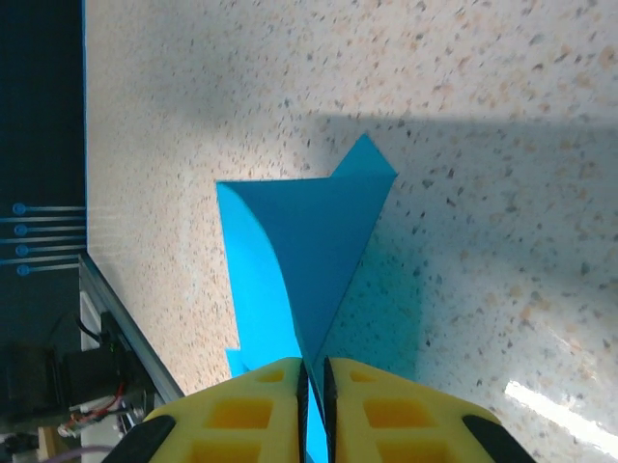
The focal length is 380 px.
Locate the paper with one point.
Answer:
(309, 231)

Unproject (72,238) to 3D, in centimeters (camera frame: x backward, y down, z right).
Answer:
(-69.2, 0.6, -43.9)

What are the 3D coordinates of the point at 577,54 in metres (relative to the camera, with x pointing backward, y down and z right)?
(-0.103, -0.050, 0.074)

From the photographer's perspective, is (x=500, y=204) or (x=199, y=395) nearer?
(x=199, y=395)

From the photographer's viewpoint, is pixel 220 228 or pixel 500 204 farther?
pixel 220 228

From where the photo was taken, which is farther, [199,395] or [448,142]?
[448,142]

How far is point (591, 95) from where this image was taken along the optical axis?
102 millimetres

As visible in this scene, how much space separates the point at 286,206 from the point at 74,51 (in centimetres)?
68.6

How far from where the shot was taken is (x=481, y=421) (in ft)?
0.201

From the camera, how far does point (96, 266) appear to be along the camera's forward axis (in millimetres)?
633

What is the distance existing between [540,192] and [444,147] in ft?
0.118

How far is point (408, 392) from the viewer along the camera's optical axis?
2.82 inches

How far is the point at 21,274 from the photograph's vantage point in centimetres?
65.7

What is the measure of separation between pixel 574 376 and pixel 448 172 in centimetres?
7.4

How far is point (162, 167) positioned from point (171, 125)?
0.139 ft

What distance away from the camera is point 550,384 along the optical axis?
0.113 m

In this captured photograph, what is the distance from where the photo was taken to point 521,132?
11.5 centimetres

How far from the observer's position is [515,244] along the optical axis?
0.390 ft
